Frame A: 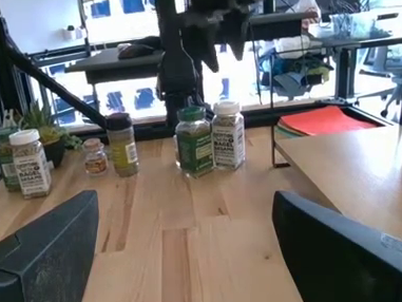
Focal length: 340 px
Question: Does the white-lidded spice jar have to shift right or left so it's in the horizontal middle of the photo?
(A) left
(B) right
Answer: B

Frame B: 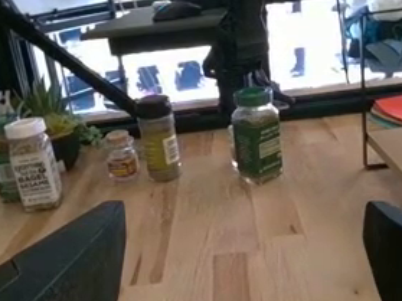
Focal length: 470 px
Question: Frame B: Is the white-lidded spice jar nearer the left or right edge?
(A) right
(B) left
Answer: B

